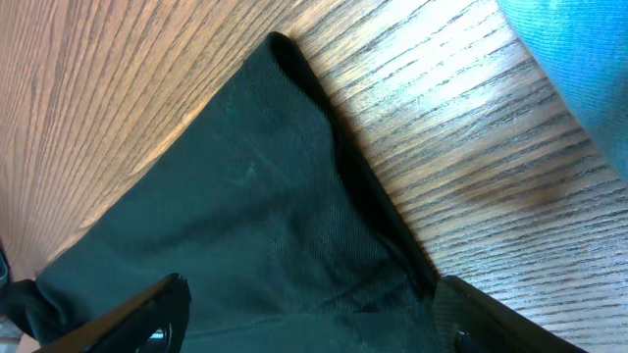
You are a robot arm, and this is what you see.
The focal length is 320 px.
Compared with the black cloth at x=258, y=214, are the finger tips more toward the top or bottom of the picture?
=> Bottom.
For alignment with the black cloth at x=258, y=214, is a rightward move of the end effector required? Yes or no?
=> No.
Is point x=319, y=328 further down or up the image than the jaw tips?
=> Down.
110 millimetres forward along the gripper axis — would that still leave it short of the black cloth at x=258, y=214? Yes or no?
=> No.
